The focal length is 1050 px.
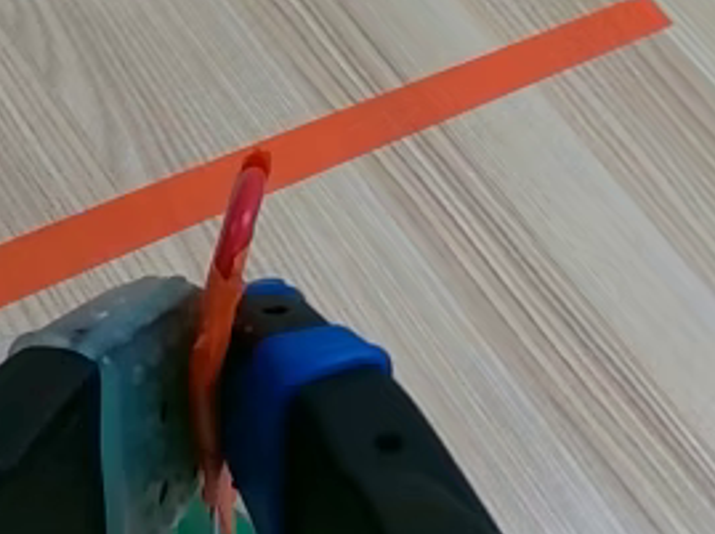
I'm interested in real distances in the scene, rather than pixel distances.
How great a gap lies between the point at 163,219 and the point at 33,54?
0.258 ft

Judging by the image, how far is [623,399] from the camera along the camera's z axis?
34.6 cm

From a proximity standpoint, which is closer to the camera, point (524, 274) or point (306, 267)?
point (306, 267)

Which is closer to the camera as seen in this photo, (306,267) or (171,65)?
(306,267)

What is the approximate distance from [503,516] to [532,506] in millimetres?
11

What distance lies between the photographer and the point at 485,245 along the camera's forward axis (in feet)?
1.20

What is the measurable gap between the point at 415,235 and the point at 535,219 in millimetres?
47

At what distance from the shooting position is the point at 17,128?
0.34 meters

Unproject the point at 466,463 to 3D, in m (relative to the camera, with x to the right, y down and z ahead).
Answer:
(0.033, 0.060, 0.319)

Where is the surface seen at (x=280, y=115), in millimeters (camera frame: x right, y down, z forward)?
(-28, -54, 370)

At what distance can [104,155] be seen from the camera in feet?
1.12

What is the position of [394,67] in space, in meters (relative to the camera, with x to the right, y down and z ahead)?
(0.014, -0.075, 0.398)

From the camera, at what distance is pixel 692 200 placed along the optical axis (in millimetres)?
402

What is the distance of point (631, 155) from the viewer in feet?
1.33

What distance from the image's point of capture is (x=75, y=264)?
1.042ft

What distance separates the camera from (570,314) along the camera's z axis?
358mm

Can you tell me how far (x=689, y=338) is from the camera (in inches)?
14.43

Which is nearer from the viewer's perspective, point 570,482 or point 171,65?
point 570,482

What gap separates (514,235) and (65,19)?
17.6 cm

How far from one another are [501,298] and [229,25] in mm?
142

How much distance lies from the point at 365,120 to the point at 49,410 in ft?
0.97
